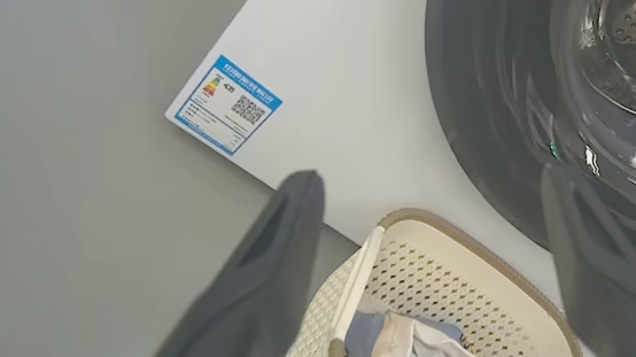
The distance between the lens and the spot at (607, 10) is 38.3 centimetres.
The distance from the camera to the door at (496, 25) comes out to 36.3 centimetres.
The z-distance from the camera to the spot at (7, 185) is 50.4 centimetres.
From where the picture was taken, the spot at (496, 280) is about 58.6 centimetres away.
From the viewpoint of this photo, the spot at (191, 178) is 59.2 centimetres away.
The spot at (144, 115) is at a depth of 59.3 centimetres.
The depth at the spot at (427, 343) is 54.8 centimetres.
